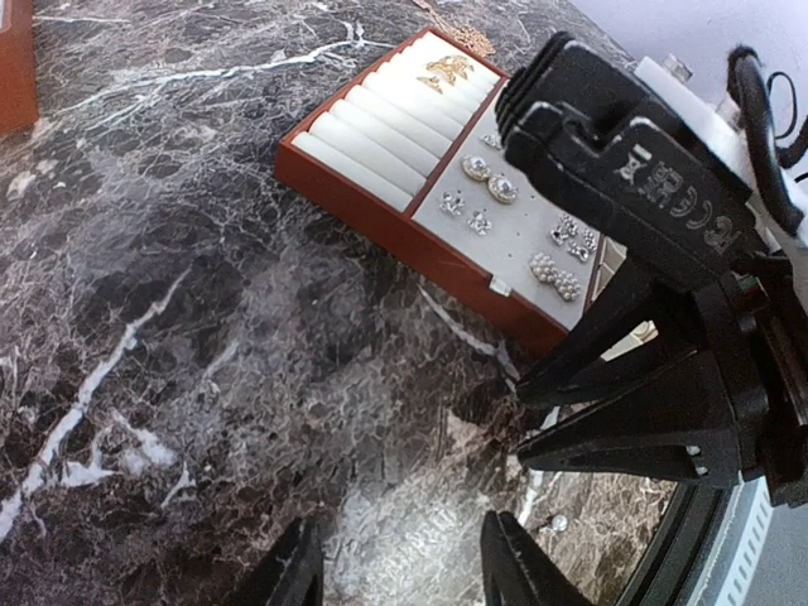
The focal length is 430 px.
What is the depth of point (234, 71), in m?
0.20
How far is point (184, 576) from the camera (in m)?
0.11
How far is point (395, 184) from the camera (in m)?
0.18
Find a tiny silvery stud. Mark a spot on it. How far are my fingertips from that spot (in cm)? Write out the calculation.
Where the fingertips would meet: at (403, 534), depth ≈ 9.2 cm
Tiny silvery stud: at (475, 167), depth ≈ 19.4 cm
Forward = object depth - fingertip depth = 19.4 - 9.2 = 10.2 cm
Right of the fingertips ≈ 3.6 cm
Down from the fingertips ≈ -11.9 cm
Straight-line distance = √(forward² + right² + down²) = √(10.2² + 3.6² + (-11.9)²) = 16.1 cm
